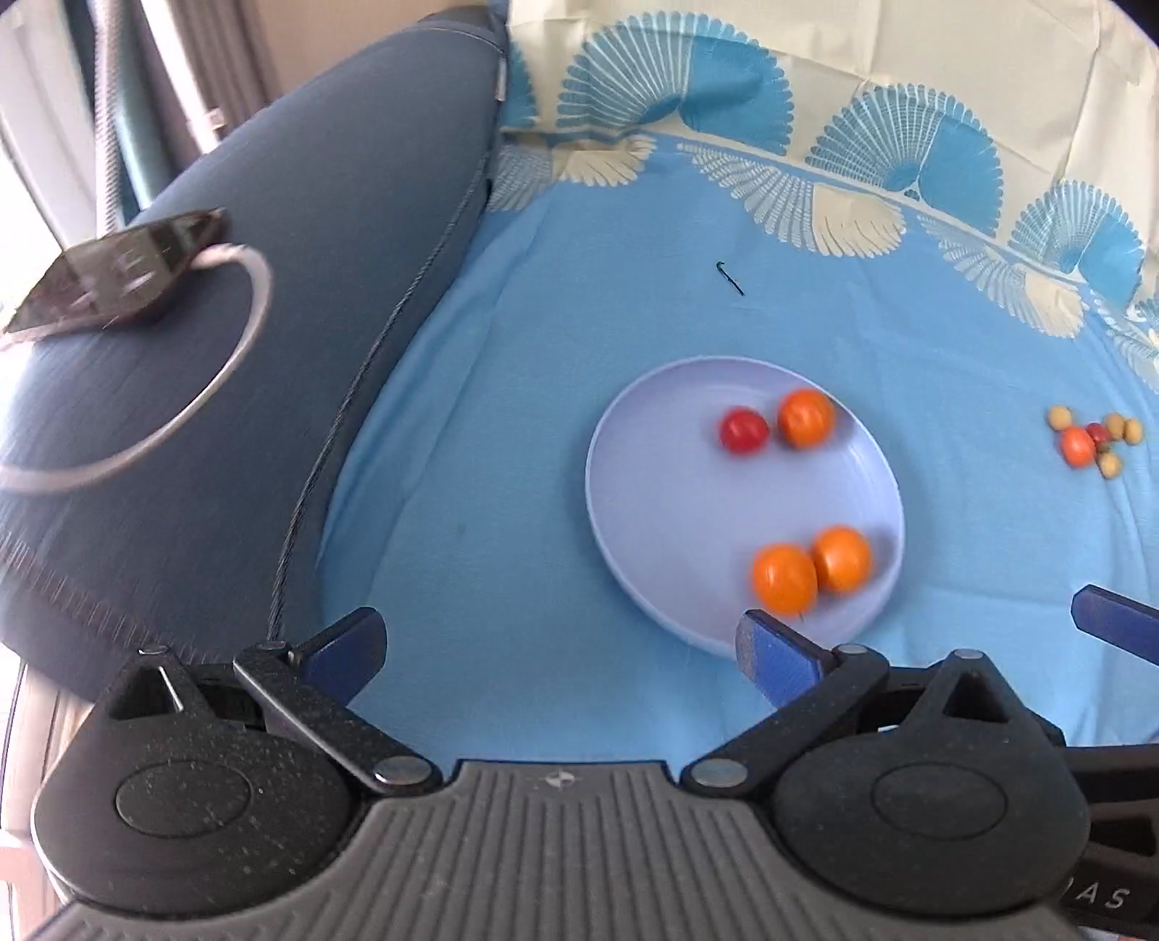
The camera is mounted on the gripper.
To move the small dark scrap at pixel <724, 273> onto the spot where the pale blue plate at pixel <602, 464> is, which way and how far in camera left/right, up/down and forward/back? Use centimetres.
11.0 centimetres to the left, 16.4 centimetres down and 10.8 centimetres back
with the red tomato at pixel <745, 431> as reference, is the small dark scrap at pixel <724, 273> up or down in the image
up
Is the red tomato at pixel <745, 431> less wide than 4.4 centimetres? (Y/N)
Y
